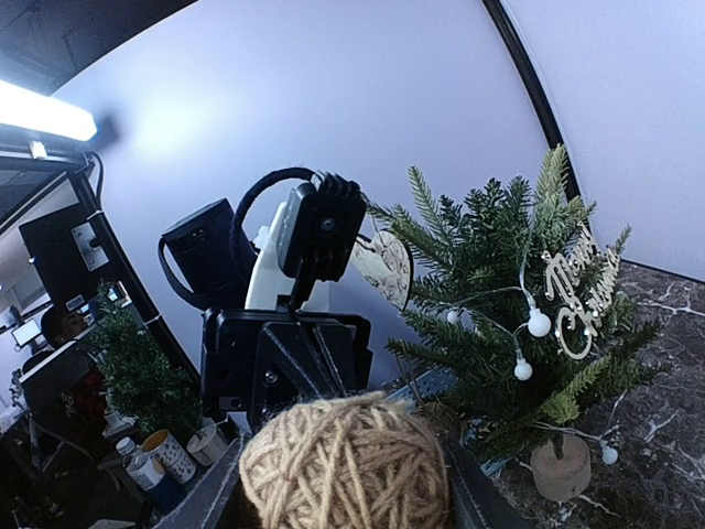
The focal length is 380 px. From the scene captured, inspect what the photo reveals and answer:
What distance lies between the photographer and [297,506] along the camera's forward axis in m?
0.063

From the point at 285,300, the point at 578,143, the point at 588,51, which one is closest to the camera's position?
the point at 285,300

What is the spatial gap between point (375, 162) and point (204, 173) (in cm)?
34.5

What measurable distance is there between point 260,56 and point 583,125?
0.720 meters

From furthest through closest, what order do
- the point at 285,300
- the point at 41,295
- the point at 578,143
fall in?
the point at 41,295 → the point at 578,143 → the point at 285,300

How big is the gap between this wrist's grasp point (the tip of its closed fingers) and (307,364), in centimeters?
7.9

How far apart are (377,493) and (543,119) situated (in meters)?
0.957

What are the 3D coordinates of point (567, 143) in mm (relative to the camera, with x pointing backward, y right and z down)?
(-782, 554, -298)

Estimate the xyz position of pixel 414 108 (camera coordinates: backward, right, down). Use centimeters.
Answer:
(-74.5, 15.3, -33.2)

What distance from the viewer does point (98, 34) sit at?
239.2 cm

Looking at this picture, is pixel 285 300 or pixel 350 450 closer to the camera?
pixel 350 450

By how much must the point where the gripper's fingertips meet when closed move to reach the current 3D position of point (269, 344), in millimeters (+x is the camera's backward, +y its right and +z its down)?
(-85, -36, -13)

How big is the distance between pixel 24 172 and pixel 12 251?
14.414ft

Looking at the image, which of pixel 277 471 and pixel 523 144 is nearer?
pixel 277 471

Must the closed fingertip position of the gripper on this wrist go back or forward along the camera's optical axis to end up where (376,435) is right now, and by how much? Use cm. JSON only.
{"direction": "back", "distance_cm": 2.3}

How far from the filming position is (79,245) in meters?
0.741

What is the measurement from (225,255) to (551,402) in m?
0.255

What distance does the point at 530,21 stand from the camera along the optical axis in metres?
0.664

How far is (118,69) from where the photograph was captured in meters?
0.614

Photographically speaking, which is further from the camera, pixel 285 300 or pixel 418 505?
pixel 285 300

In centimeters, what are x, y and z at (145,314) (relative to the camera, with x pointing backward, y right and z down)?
(-71.7, -41.3, 10.4)

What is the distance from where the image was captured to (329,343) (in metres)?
0.188

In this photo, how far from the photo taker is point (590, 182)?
766 millimetres

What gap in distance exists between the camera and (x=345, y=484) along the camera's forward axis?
63 mm

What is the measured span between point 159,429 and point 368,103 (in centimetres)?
85.7

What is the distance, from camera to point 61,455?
249.8 centimetres

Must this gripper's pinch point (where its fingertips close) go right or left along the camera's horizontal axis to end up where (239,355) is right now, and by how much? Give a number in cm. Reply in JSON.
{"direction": "left", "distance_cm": 5.4}
